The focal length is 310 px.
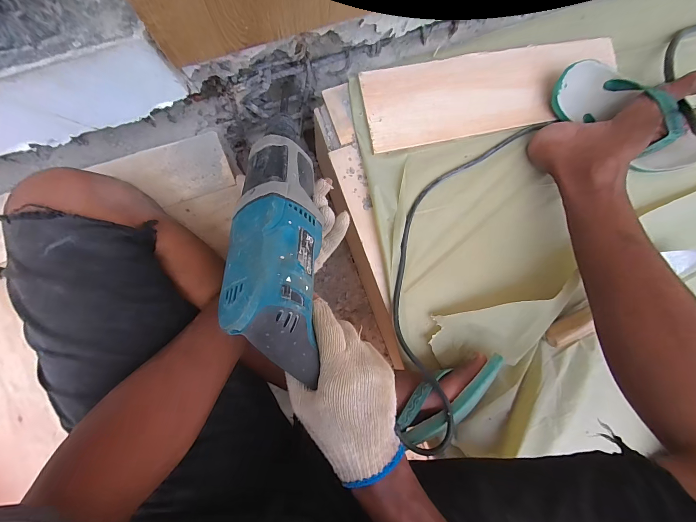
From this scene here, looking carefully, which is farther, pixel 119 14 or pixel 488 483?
pixel 488 483

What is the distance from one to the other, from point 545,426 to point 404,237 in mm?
372

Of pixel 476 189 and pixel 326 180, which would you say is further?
pixel 476 189

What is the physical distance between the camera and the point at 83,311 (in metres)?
0.29

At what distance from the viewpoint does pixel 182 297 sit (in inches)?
13.68

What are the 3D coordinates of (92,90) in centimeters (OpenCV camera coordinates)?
(-24.0, -15.9, 29.3)

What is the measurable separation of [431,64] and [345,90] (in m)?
0.13

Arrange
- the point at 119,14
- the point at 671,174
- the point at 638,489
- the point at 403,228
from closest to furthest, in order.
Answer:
1. the point at 119,14
2. the point at 638,489
3. the point at 403,228
4. the point at 671,174

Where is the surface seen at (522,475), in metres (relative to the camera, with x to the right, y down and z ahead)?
(0.187, 0.230, 0.335)

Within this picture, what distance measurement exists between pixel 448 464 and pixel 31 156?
2.199 feet

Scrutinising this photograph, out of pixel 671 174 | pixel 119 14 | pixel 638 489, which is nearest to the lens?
pixel 119 14

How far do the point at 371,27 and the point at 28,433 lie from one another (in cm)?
68.1

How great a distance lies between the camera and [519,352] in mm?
467

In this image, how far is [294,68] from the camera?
0.44 metres

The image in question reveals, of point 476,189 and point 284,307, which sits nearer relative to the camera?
point 284,307

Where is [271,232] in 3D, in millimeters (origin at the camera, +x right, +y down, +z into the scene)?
(-71, -26, 288)

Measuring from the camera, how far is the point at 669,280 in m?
0.35

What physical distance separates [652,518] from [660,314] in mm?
193

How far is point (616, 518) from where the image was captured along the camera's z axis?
11.41 inches

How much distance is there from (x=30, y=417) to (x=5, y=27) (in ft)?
1.54

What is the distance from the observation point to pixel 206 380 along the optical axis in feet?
1.05

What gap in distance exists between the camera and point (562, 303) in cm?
42.7

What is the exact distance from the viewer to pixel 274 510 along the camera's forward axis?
1.030 feet
